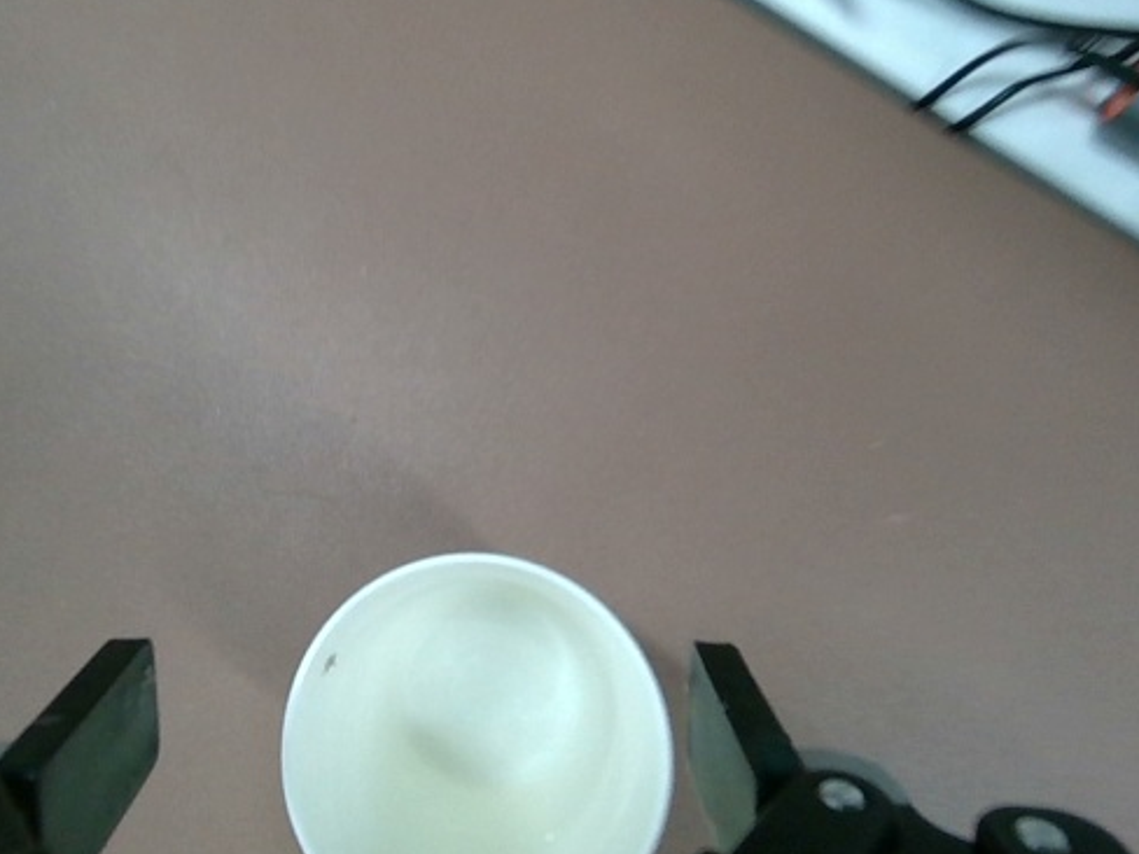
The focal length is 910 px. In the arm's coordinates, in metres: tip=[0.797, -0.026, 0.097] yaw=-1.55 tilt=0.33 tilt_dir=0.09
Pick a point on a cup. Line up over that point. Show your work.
Cup: pixel (477, 738)
Where the gripper would land: (454, 647)
Offset right in the image: about 0.006 m
Offset up in the image: about -0.024 m
Image right, in the arm's axes = (cos(yaw), sin(yaw)) = (cos(-1.55), sin(-1.55)) = (0.021, -1.000)
Image up, in the arm's axes = (-sin(yaw), cos(yaw)) = (1.000, 0.021)
Move = offset right * image right + offset up * image up = 0.006 * (0.021, -1.000) + (-0.024) * (1.000, 0.021) = (-0.024, -0.007) m
Target = tip + move = (0.797, -0.026) + (-0.024, -0.007) = (0.773, -0.033) m
Length of the move = sqrt((-0.024)^2 + (-0.007)^2) = 0.025 m
Lined up before the move (within 0.02 m)? 0.025 >= 0.02, so no
